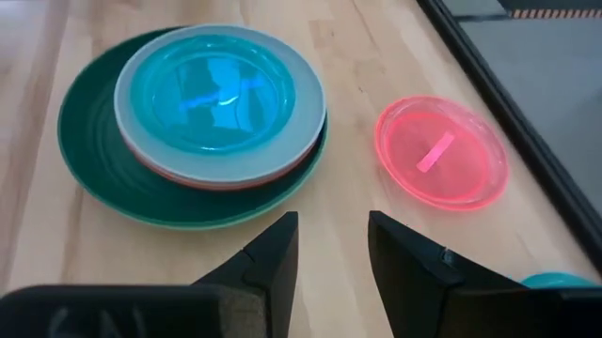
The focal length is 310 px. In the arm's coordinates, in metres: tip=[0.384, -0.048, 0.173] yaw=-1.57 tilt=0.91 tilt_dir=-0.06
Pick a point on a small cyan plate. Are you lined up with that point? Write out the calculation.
Small cyan plate: pixel (221, 89)
Spot straight below the gripper: (296, 301)
Offset right in the picture ≈ -0.084 m
Offset up in the picture ≈ 0.193 m
Picture right, in the arm's axes = (cos(yaw), sin(yaw)) = (cos(-1.57), sin(-1.57)) = (0.001, -1.000)
Picture up, in the arm's axes = (-sin(yaw), cos(yaw)) = (1.000, 0.001)
Move = offset right × picture right + offset up × picture up = -0.084 × (0.001, -1.000) + 0.193 × (1.000, 0.001) = (0.193, 0.084) m
Target = tip + move = (0.384, -0.048) + (0.193, 0.084) = (0.577, 0.036) m
Length of the move = √(0.193² + 0.084²) = 0.210 m
Lined up (within 0.02 m)? 0.210 ≥ 0.02, so no
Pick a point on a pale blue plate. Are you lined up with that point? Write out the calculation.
Pale blue plate: pixel (299, 132)
Spot straight below the gripper: (296, 301)
Offset right in the picture ≈ -0.003 m
Offset up in the picture ≈ 0.140 m
Picture right, in the arm's axes = (cos(yaw), sin(yaw)) = (cos(-1.57), sin(-1.57)) = (0.001, -1.000)
Picture up, in the arm's axes = (-sin(yaw), cos(yaw)) = (1.000, 0.001)
Move = offset right × picture right + offset up × picture up = -0.003 × (0.001, -1.000) + 0.140 × (1.000, 0.001) = (0.140, 0.003) m
Target = tip + move = (0.384, -0.048) + (0.140, 0.003) = (0.524, -0.045) m
Length of the move = √(0.140² + 0.003²) = 0.140 m
Lined up (within 0.02 m)? 0.140 ≥ 0.02, so no
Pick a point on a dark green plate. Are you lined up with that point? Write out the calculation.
Dark green plate: pixel (104, 160)
Spot straight below the gripper: (296, 301)
Offset right in the picture ≈ -0.176 m
Offset up in the picture ≈ 0.107 m
Picture right, in the arm's axes = (cos(yaw), sin(yaw)) = (cos(-1.57), sin(-1.57)) = (0.001, -1.000)
Picture up, in the arm's axes = (-sin(yaw), cos(yaw)) = (1.000, 0.001)
Move = offset right × picture right + offset up × picture up = -0.176 × (0.001, -1.000) + 0.107 × (1.000, 0.001) = (0.107, 0.176) m
Target = tip + move = (0.384, -0.048) + (0.107, 0.176) = (0.491, 0.128) m
Length of the move = √(0.107² + 0.176²) = 0.206 m
Lined up (within 0.02 m)? 0.206 ≥ 0.02, so no
